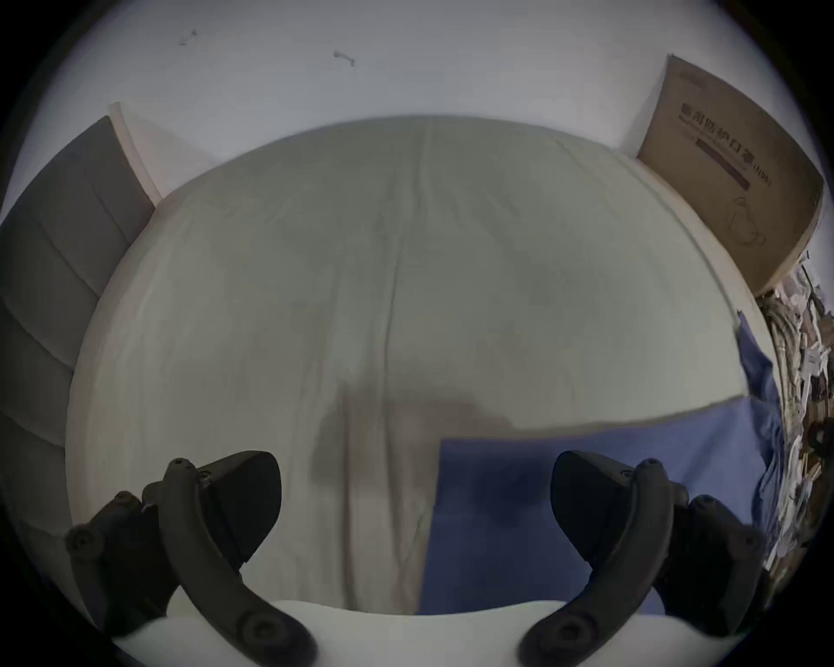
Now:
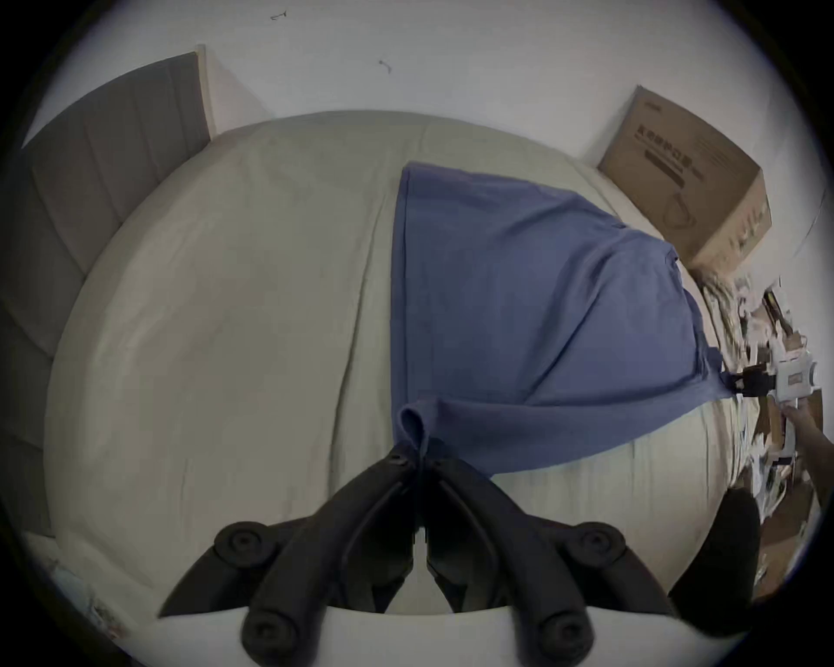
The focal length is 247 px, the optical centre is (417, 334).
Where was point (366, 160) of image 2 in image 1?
[304, 279]
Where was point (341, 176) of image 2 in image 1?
[252, 369]
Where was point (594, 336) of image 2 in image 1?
out of view
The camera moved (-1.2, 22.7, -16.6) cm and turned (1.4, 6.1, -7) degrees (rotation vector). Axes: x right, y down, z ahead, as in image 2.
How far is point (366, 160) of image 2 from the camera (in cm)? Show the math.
Match in image 1: (304, 279)
Lens distortion: too large to triangulate
Depth ≈ 31.8 cm
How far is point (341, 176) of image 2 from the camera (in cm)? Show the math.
Match in image 1: (252, 369)
Lens distortion: too large to triangulate
Depth ≈ 28.2 cm
